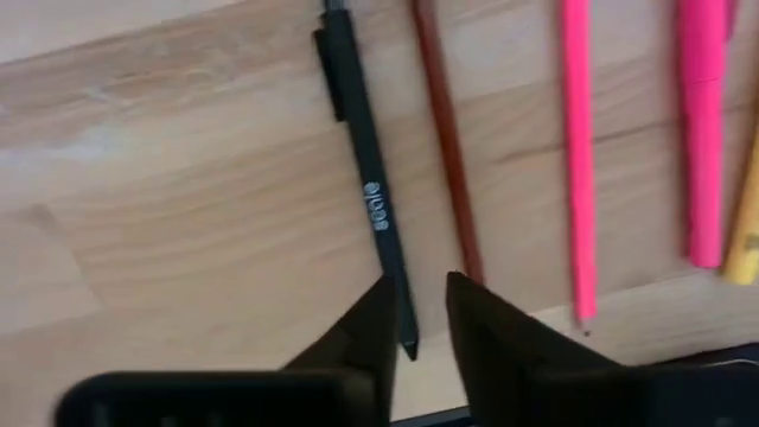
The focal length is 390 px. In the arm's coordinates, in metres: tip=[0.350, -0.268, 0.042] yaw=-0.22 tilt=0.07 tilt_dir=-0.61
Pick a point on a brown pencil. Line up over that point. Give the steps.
Brown pencil: at (467, 244)
Where the gripper would land: (406, 240)
Offset right in the image ≈ 0.022 m
Offset up in the image ≈ -0.001 m
Image right, in the arm's axes = (cos(yaw), sin(yaw)) = (cos(-0.22), sin(-0.22)) = (0.976, -0.218)
Image up, in the arm's axes = (-sin(yaw), cos(yaw)) = (0.218, 0.976)
Move = offset right * image right + offset up * image up = 0.022 * (0.976, -0.218) + (-0.001) * (0.218, 0.976) = (0.021, -0.006) m
Target = tip + move = (0.350, -0.268) + (0.021, -0.006) = (0.371, -0.274) m
Distance to move = sqrt(0.021^2 + (-0.006)^2) = 0.022 m
Lined up before the move (within 0.02 m)? 0.022 >= 0.02, so no
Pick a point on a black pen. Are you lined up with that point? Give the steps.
Black pen: at (336, 39)
Where the gripper would land: (406, 240)
Offset right in the image ≈ -0.022 m
Offset up in the image ≈ 0.066 m
Image right, in the arm's axes = (cos(yaw), sin(yaw)) = (cos(-0.22), sin(-0.22)) = (0.976, -0.218)
Image up, in the arm's axes = (-sin(yaw), cos(yaw)) = (0.218, 0.976)
Move = offset right * image right + offset up * image up = -0.022 * (0.976, -0.218) + 0.066 * (0.218, 0.976) = (-0.007, 0.069) m
Target = tip + move = (0.350, -0.268) + (-0.007, 0.069) = (0.343, -0.199) m
Distance to move = sqrt((-0.007)^2 + 0.069^2) = 0.069 m
Lined up (within 0.02 m)? 0.069 >= 0.02, so no
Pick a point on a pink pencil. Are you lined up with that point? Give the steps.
Pink pencil: at (581, 256)
Where the gripper would land: (406, 240)
Offset right in the image ≈ 0.063 m
Offset up in the image ≈ -0.005 m
Image right, in the arm's axes = (cos(yaw), sin(yaw)) = (cos(-0.22), sin(-0.22)) = (0.976, -0.218)
Image up, in the arm's axes = (-sin(yaw), cos(yaw)) = (0.218, 0.976)
Move = offset right * image right + offset up * image up = 0.063 * (0.976, -0.218) + (-0.005) * (0.218, 0.976) = (0.060, -0.019) m
Target = tip + move = (0.350, -0.268) + (0.060, -0.019) = (0.410, -0.287) m
Distance to move = sqrt(0.060^2 + (-0.019)^2) = 0.063 m
Lined up (within 0.02 m)? 0.063 >= 0.02, so no
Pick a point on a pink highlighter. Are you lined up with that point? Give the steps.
Pink highlighter: at (705, 244)
Where the gripper would land: (406, 240)
Offset right in the image ≈ 0.103 m
Offset up in the image ≈ 0.001 m
Image right, in the arm's axes = (cos(yaw), sin(yaw)) = (cos(-0.22), sin(-0.22)) = (0.976, -0.218)
Image up, in the arm's axes = (-sin(yaw), cos(yaw)) = (0.218, 0.976)
Move = offset right * image right + offset up * image up = 0.103 * (0.976, -0.218) + 0.001 * (0.218, 0.976) = (0.101, -0.021) m
Target = tip + move = (0.350, -0.268) + (0.101, -0.021) = (0.451, -0.289) m
Distance to move = sqrt(0.101^2 + (-0.021)^2) = 0.103 m
Lined up (within 0.02 m)? 0.103 >= 0.02, so no
